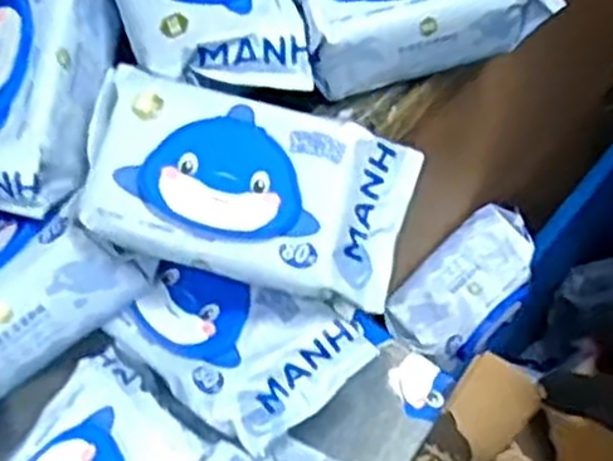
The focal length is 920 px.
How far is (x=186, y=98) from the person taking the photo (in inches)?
23.30

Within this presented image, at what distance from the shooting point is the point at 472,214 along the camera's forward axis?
3.217 ft

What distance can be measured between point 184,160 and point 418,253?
391 mm

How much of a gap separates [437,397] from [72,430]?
10.19 inches

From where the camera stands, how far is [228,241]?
22.59 inches

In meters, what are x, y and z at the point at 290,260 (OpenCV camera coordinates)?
(-0.010, 0.019, 0.571)

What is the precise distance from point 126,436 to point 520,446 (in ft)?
0.82

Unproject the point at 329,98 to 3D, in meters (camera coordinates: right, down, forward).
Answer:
(0.017, -0.095, 0.675)

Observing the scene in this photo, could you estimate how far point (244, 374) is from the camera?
23.38 inches

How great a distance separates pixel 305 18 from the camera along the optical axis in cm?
64.2

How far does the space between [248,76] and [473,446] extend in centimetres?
29.6

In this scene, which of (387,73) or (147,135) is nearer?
(147,135)

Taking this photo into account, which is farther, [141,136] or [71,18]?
[71,18]

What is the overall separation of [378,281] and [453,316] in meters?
0.32

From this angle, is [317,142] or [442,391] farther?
[442,391]

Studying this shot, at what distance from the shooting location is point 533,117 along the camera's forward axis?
3.362 feet

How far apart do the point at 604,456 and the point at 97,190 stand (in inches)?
13.73

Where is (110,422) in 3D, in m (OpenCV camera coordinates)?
(-0.126, 0.124, 0.600)

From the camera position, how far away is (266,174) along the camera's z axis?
22.53 inches

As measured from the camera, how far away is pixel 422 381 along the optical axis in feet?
2.23

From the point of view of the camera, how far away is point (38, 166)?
608 millimetres
